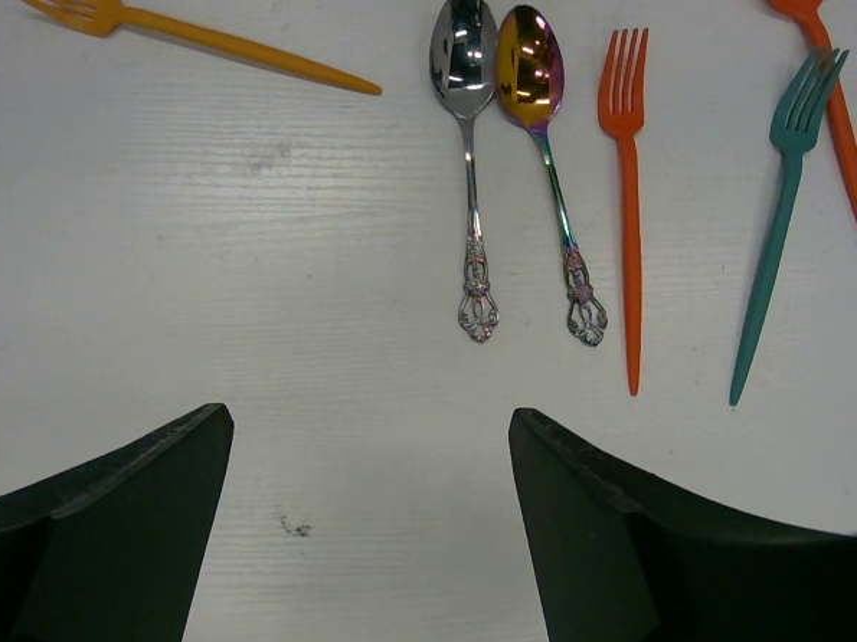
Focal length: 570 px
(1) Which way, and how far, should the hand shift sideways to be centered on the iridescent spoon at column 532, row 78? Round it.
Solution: Right 7 cm.
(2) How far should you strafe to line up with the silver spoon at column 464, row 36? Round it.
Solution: Right 4 cm.
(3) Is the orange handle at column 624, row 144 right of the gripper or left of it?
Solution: Right.
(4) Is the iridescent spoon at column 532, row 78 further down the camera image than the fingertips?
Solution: No.
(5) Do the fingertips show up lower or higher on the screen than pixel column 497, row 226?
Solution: Lower.
